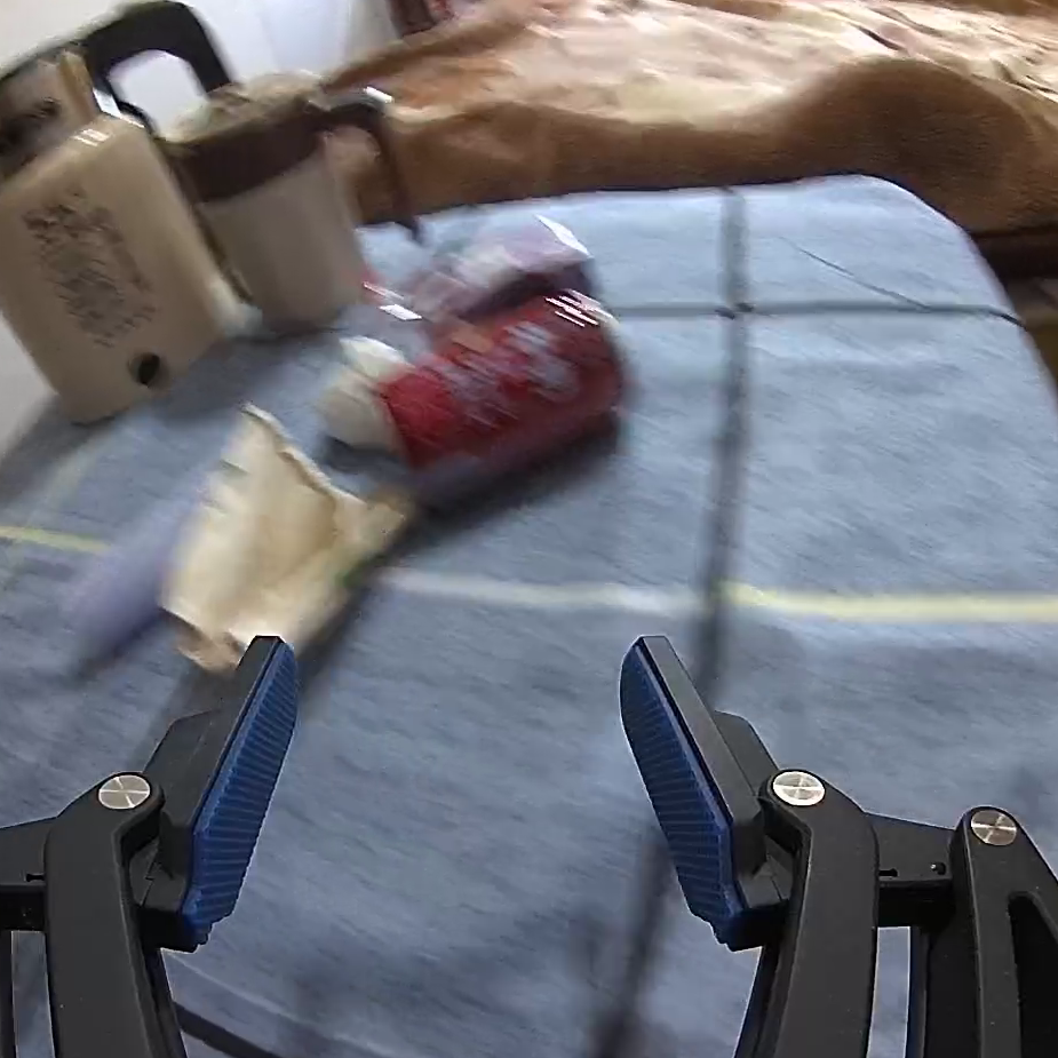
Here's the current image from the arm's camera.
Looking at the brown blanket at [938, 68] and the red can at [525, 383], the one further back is the brown blanket.
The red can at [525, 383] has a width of 5.2cm.
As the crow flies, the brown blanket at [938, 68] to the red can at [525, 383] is 50.7cm.
